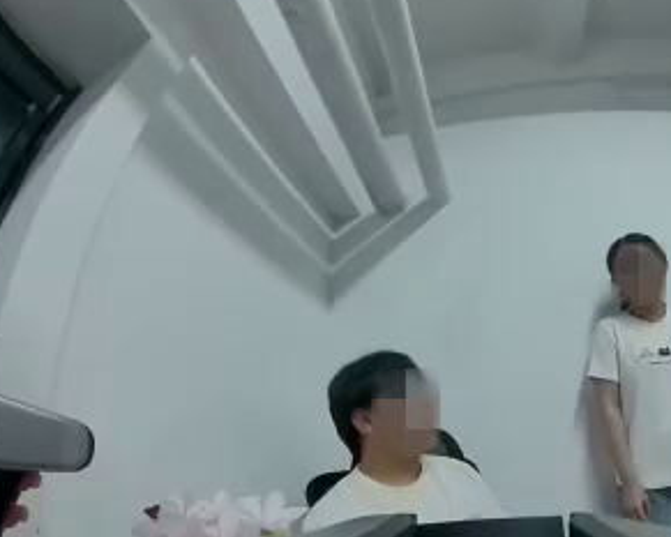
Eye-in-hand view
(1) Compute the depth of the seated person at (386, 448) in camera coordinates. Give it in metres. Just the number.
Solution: 0.651
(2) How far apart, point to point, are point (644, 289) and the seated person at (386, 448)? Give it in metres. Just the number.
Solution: 0.849
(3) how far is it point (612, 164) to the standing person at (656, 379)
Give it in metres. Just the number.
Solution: 1.021
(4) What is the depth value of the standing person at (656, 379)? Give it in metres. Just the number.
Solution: 0.633
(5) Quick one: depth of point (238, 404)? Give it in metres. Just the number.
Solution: 0.909
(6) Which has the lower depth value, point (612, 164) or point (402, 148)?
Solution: point (612, 164)
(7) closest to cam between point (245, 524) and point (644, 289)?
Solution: point (245, 524)
